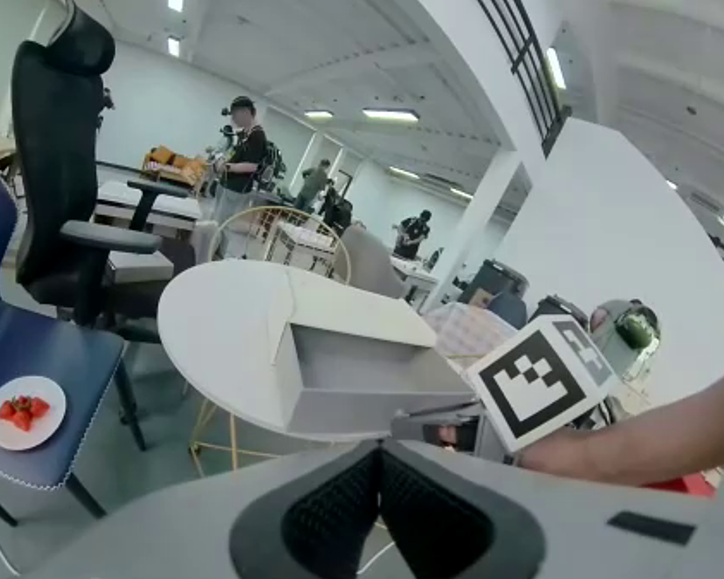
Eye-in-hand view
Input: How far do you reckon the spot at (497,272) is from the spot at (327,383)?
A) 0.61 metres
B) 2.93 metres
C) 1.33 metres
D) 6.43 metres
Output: B)
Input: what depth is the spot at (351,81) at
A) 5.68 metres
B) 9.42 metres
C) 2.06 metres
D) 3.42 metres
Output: D)
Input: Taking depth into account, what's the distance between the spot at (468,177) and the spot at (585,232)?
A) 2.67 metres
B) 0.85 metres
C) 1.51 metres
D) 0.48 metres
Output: A)
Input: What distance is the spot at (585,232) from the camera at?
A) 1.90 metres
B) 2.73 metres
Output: B)
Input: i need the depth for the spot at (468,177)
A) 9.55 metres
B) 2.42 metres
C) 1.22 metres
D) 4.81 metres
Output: D)
